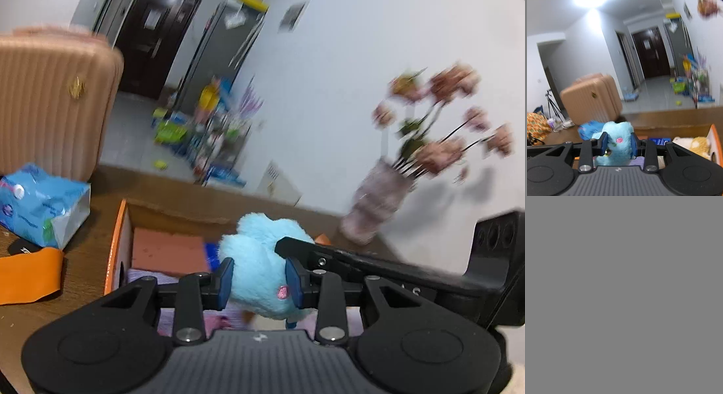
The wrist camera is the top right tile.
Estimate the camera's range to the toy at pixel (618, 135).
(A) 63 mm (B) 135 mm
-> B
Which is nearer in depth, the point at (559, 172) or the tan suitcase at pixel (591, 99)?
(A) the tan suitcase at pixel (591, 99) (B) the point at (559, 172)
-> B
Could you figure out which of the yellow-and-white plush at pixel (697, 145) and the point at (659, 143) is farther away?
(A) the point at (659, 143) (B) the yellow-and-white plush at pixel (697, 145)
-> A
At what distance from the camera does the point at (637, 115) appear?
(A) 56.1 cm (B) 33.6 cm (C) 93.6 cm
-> A
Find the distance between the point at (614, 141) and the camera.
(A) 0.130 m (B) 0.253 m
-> A
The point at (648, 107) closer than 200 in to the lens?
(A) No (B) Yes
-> B
